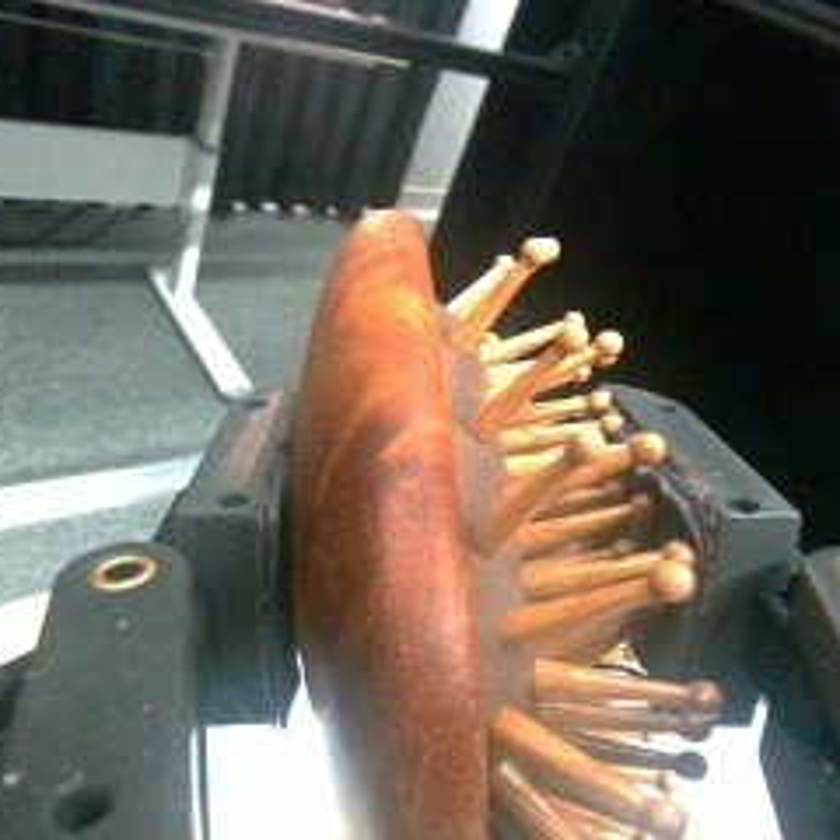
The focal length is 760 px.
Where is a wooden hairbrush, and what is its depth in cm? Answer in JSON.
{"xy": [446, 680], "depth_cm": 6.3}
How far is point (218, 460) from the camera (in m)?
0.086
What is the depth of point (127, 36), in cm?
154.8
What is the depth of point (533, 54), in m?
1.238
